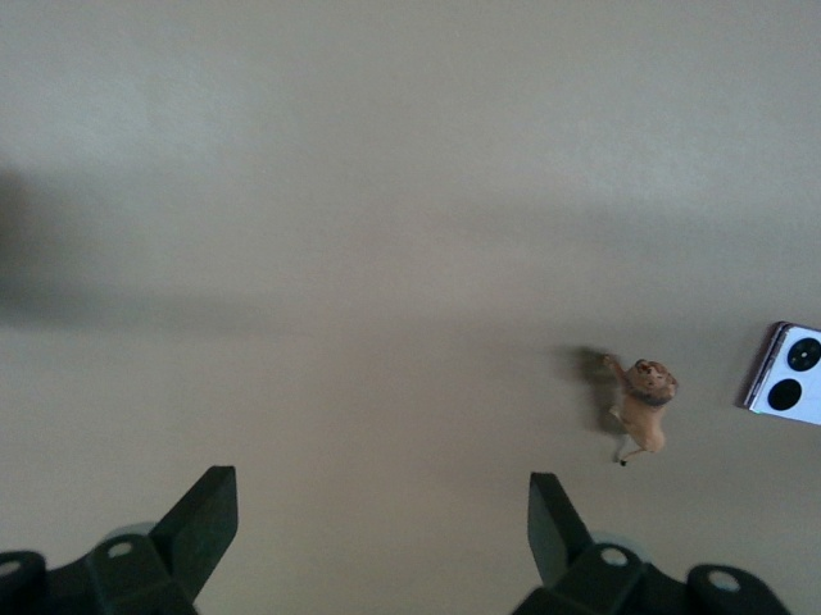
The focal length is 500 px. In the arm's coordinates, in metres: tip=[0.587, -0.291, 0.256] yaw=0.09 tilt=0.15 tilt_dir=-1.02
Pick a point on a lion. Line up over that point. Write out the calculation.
Lion: pixel (642, 402)
Spot straight below the gripper: (381, 320)
Error right in the image ~ 0.202 m
Error up in the image ~ -0.060 m
Image right, in the arm's axes = (cos(yaw), sin(yaw)) = (cos(0.09), sin(0.09)) = (0.996, 0.090)
Image up, in the arm's axes = (-sin(yaw), cos(yaw)) = (-0.090, 0.996)
Move = error right * image right + error up * image up = 0.202 * (0.996, 0.090) + (-0.060) * (-0.090, 0.996) = (0.207, -0.042) m
Target = tip + move = (0.587, -0.291) + (0.207, -0.042) = (0.794, -0.333) m
Length of the move = sqrt(0.207**2 + (-0.042)**2) = 0.211 m
Already lined up (within 0.02 m)? 0.211 >= 0.02, so no
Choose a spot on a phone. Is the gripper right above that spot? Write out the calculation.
Phone: pixel (787, 376)
Spot straight below the gripper: (381, 320)
Error right in the image ~ 0.365 m
Error up in the image ~ -0.062 m
Image right, in the arm's axes = (cos(yaw), sin(yaw)) = (cos(0.09), sin(0.09)) = (0.996, 0.090)
Image up, in the arm's axes = (-sin(yaw), cos(yaw)) = (-0.090, 0.996)
Move = error right * image right + error up * image up = 0.365 * (0.996, 0.090) + (-0.062) * (-0.090, 0.996) = (0.369, -0.029) m
Target = tip + move = (0.587, -0.291) + (0.369, -0.029) = (0.956, -0.320) m
Length of the move = sqrt(0.369**2 + (-0.029)**2) = 0.370 m
Lined up (within 0.02 m)? 0.370 >= 0.02, so no
